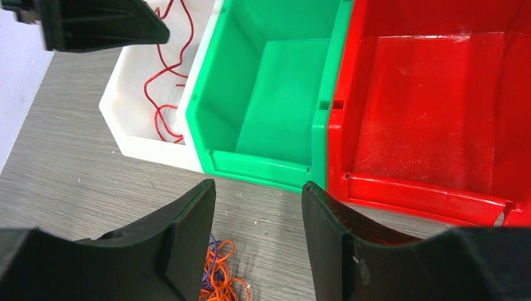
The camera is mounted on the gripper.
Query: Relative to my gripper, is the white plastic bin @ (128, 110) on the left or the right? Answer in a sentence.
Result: From the hand's current position, the white plastic bin @ (128, 110) is to the left.
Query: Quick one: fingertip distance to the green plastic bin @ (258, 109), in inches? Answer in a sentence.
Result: The green plastic bin @ (258, 109) lies roughly 6.2 inches from the fingertips.
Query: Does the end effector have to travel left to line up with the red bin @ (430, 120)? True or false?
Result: False
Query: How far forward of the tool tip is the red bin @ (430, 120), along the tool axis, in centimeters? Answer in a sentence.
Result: Along where the gripper points, the separation between its tips and the red bin @ (430, 120) is 8.2 centimeters.
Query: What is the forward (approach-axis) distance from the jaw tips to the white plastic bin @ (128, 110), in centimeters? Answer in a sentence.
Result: The approach depth from the fingertips to the white plastic bin @ (128, 110) is about 15.3 centimeters.
